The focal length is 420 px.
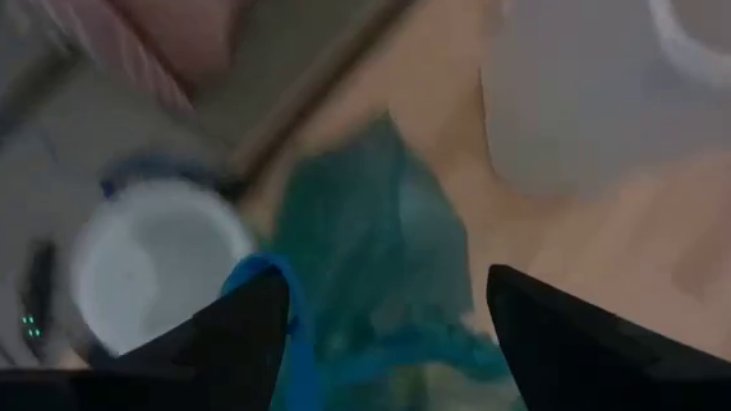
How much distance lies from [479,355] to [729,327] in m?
0.279

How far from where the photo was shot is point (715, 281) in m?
0.467

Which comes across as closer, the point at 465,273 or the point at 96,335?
the point at 96,335

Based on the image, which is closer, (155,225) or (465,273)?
(155,225)

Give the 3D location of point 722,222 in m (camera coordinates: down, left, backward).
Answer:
(0.020, -0.413, -0.482)

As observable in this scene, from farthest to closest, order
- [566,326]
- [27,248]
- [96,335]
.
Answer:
[27,248] > [96,335] > [566,326]

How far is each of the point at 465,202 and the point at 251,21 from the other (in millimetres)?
1099

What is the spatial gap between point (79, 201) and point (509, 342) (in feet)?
4.507

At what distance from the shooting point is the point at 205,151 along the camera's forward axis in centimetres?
120.4

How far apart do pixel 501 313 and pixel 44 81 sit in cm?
158.5

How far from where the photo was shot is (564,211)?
0.479 m

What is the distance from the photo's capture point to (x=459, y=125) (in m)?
0.498

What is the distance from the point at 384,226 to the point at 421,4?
30.0cm

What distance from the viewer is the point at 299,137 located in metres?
0.486

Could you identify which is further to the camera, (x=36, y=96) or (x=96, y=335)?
(x=36, y=96)

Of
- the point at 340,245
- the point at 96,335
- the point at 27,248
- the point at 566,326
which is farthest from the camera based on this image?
the point at 27,248

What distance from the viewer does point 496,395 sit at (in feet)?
1.431

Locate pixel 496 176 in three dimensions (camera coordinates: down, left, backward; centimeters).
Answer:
(-3.3, -15.2, -48.5)

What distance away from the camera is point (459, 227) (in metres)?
0.469

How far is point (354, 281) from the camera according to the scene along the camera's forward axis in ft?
1.421

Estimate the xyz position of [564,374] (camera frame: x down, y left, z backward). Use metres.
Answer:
(0.031, -0.036, -0.075)

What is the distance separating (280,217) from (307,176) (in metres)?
0.054

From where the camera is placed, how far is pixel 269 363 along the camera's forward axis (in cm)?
8.6
